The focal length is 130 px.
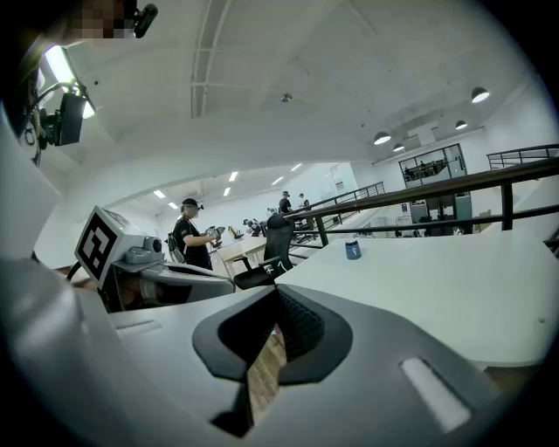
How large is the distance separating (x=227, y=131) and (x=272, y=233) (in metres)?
2.250

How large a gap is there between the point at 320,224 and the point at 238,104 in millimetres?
2933

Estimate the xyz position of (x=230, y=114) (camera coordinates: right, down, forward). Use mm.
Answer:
(-1012, -2217, 2206)

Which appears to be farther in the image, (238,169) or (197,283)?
(238,169)

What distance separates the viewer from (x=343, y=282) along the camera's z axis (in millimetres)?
490

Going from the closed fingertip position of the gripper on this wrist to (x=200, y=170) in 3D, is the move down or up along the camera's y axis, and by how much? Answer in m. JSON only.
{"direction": "up", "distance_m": 0.978}

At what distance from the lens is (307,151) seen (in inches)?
131.05

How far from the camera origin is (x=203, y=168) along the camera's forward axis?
213.1 cm

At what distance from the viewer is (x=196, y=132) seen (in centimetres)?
197.9

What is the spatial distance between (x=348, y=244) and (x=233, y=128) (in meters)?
2.923

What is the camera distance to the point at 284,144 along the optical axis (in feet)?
9.619

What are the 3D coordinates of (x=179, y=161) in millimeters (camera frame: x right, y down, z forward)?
(-1756, -1055, 1892)

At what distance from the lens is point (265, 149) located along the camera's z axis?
2.723 m

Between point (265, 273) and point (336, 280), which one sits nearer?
point (336, 280)

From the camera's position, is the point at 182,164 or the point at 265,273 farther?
the point at 182,164

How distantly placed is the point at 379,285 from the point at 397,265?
14.1 centimetres

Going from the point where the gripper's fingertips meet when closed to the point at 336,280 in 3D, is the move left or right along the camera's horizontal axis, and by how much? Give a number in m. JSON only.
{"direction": "right", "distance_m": 0.256}

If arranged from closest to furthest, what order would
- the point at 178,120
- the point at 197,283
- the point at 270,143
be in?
the point at 197,283 → the point at 178,120 → the point at 270,143

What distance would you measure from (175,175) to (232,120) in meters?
1.594

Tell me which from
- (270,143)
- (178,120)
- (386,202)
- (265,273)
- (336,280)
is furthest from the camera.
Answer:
(270,143)

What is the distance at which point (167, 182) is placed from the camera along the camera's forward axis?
5.923 feet

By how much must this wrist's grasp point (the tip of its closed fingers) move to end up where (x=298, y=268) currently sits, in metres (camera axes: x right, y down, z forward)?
(0.121, 0.225, 0.647)

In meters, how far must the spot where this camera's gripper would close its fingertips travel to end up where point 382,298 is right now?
0.448

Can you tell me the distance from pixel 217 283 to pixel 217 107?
3282 mm

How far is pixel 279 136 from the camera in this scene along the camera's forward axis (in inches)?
110.89

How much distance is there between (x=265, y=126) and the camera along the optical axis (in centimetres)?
259.8

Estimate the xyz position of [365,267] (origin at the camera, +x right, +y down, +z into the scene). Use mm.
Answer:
(391, 208, 518)
